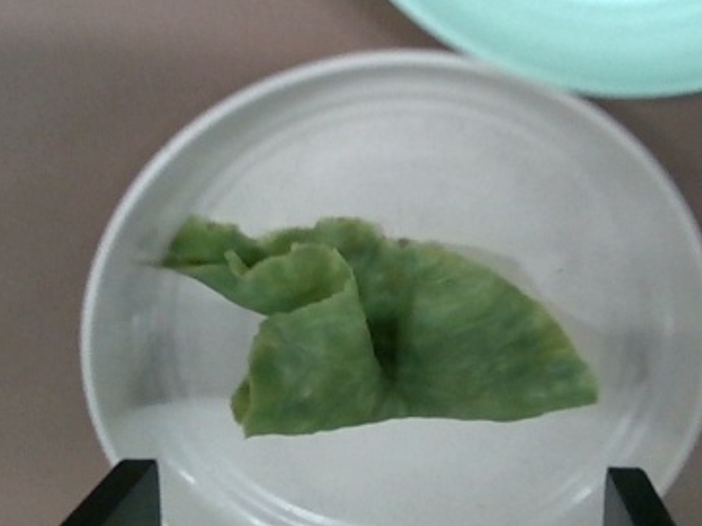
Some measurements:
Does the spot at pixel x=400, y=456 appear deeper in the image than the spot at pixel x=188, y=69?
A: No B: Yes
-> B
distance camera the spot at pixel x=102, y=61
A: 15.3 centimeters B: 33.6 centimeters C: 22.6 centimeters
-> C
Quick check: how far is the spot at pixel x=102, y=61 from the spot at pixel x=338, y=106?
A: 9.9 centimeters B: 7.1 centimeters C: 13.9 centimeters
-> B
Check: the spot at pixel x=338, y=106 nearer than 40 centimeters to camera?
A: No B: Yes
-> B
